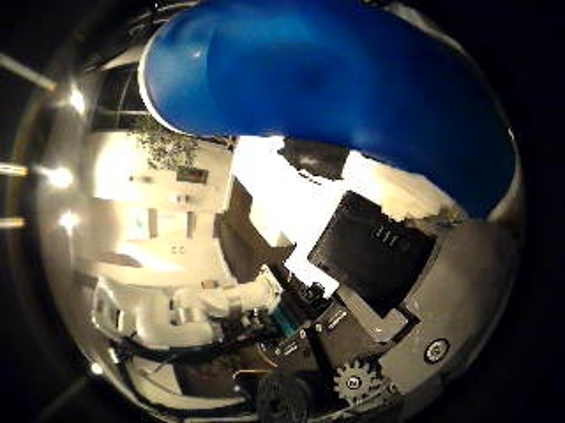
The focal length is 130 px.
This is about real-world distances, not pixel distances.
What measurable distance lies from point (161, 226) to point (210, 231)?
142.7cm

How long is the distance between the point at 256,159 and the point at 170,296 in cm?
350.1

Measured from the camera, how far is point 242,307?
1.187ft

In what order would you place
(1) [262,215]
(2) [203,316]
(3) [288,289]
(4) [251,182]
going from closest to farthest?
(2) [203,316] → (3) [288,289] → (4) [251,182] → (1) [262,215]

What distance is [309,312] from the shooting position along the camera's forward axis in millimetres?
341

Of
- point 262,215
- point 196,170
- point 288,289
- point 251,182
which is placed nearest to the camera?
point 288,289

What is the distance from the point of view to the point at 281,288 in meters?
0.406

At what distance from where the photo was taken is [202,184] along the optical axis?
9.544 ft

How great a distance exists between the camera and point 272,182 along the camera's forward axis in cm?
61.7

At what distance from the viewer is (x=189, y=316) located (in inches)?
9.79

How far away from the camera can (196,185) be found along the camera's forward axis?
285.1cm

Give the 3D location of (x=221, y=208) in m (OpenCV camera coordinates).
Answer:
(-1.560, 0.025, 3.418)

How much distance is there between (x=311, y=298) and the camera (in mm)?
371

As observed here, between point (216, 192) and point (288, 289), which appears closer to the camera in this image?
point (288, 289)

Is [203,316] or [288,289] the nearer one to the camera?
[203,316]

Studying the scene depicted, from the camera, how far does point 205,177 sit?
9.394 ft

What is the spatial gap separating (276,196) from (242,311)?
0.459 metres

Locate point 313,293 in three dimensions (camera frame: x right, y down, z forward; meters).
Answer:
(0.104, 0.268, 0.370)

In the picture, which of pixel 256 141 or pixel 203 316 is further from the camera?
pixel 256 141

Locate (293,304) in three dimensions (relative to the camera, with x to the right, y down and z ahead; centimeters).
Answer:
(4.3, 30.2, 36.4)

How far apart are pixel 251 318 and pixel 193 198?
10.556 feet

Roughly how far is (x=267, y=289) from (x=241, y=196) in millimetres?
2629

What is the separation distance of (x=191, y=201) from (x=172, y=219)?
2.756 ft
